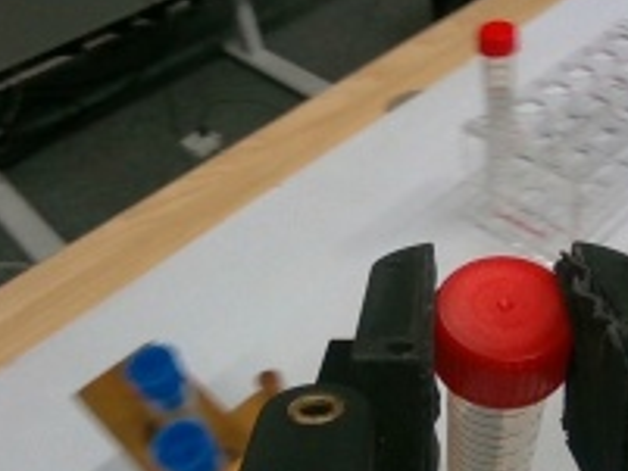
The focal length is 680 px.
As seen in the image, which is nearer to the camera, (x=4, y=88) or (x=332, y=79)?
(x=332, y=79)

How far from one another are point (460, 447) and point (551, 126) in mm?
306

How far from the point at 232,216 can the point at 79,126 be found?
1.56 metres

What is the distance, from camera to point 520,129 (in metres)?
0.37

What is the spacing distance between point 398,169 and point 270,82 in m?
1.46

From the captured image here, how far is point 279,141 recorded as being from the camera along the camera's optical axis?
576 millimetres

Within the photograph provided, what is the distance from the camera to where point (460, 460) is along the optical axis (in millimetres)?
100

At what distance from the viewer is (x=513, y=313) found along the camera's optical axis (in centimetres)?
8.1

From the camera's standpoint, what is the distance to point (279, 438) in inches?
2.57

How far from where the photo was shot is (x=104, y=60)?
2179mm

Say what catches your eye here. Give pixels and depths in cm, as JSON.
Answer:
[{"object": "red cap", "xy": [501, 332], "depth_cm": 7.9}]

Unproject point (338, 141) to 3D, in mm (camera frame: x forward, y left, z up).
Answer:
(557, -23, 75)

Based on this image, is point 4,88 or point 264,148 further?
point 4,88

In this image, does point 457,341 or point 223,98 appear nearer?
point 457,341

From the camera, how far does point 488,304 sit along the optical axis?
0.08 meters

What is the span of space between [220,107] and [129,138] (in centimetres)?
23.5

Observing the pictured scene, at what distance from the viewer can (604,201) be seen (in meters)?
0.40

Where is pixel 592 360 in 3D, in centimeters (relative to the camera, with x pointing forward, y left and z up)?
(7.6, -3.3, -1.5)
